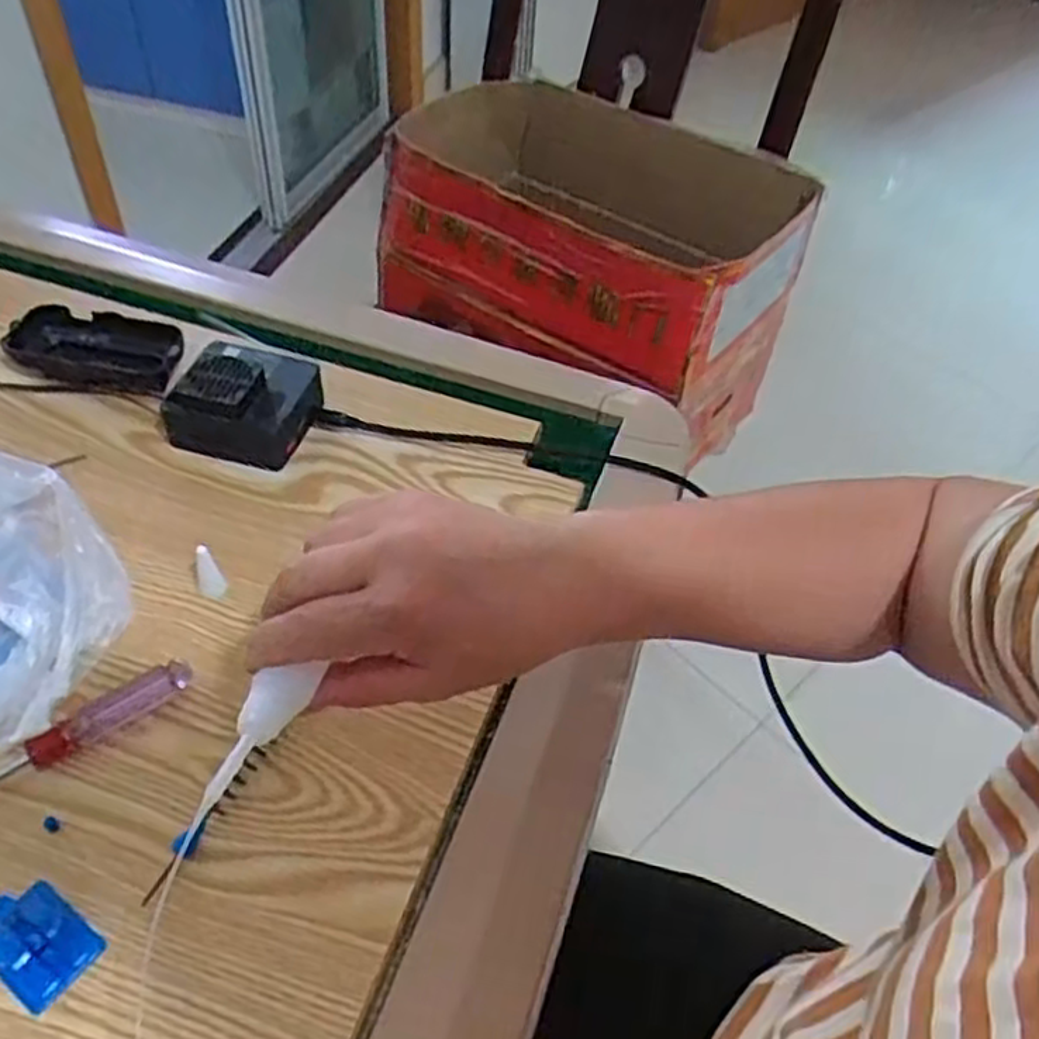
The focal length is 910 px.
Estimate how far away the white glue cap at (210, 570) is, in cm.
48.3
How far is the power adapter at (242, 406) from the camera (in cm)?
56.5
